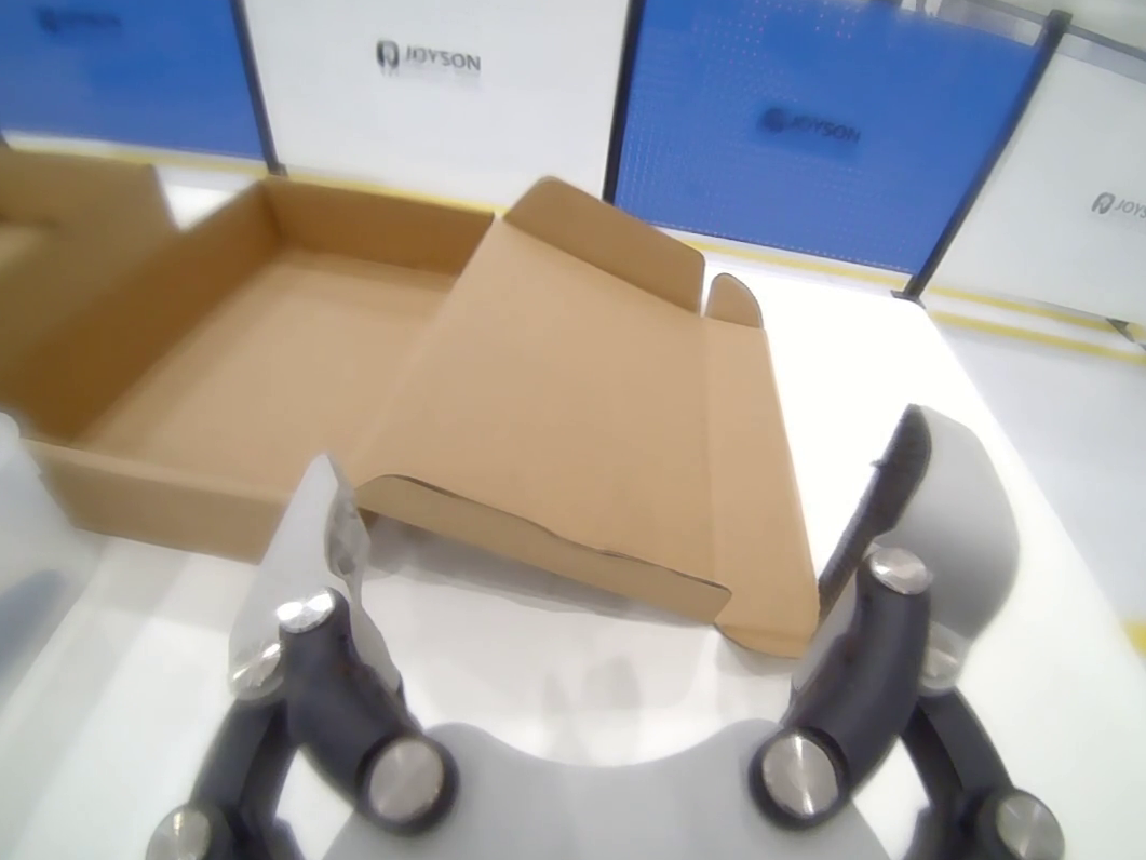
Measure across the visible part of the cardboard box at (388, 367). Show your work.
Actual size ≈ 48.4 cm
Opposite edges: (81, 313), (784, 437)
Size in pixels = √((784 - 81)² + (437 - 313)²) = 714 px
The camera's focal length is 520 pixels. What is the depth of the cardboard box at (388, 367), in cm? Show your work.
Distance from the camera = focal length × actual size / size in pixels = 520 × 48.4 / 714 = 35.2 cm
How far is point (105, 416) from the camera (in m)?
0.33
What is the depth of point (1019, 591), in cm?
33.7
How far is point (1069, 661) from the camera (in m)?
0.30
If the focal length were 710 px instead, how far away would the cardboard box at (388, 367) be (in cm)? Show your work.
Distance from the camera = focal length × actual size / size in pixels = 710 × 48.4 / 714 = 48.1 cm
